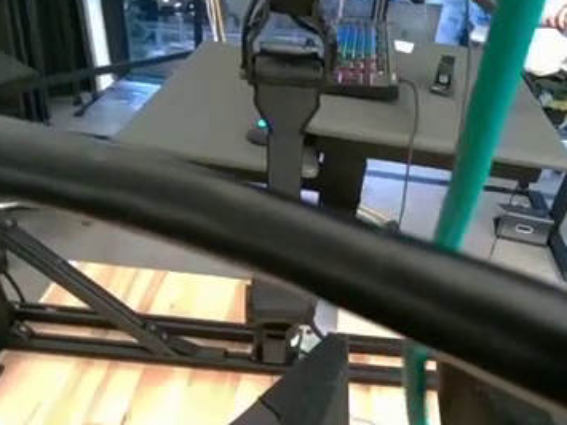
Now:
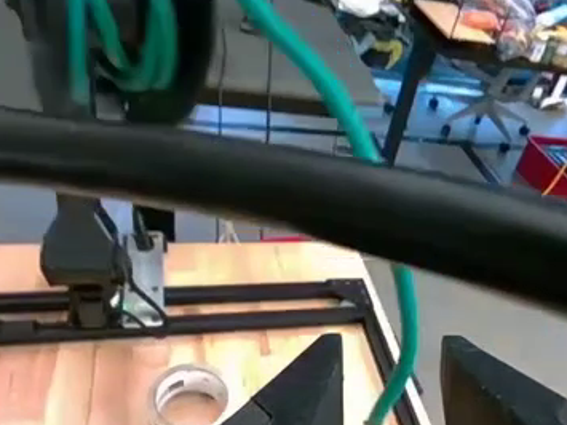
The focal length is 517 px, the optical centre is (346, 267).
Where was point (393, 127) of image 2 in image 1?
[564, 187]
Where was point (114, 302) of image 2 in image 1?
[294, 342]
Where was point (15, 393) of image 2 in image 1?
[203, 411]
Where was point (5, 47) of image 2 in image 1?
[227, 104]
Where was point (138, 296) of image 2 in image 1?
[314, 338]
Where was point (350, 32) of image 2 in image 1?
[526, 91]
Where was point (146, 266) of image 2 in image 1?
[325, 311]
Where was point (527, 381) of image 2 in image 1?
on the gripper
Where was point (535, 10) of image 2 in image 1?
out of view
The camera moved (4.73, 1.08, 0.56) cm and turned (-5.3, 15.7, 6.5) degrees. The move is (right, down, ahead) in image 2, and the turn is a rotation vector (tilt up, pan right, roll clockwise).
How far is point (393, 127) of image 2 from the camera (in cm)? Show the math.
Match in image 1: (564, 187)
Lens distortion: small
Without the rotation = (564, 187) rotated by (5.3, -15.7, -6.5) degrees = (402, 129)
Disparity in x = 402 - 393 = 9 px, too small to triangulate
Estimated depth: about 268.7 cm
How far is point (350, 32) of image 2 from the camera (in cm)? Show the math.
Match in image 1: (526, 91)
Lens distortion: small
Without the rotation = (526, 91) rotated by (5.3, -15.7, -6.5) degrees = (358, 35)
Disparity in x = 358 - 350 = 8 px, too small to triangulate
Estimated depth: about 280.2 cm
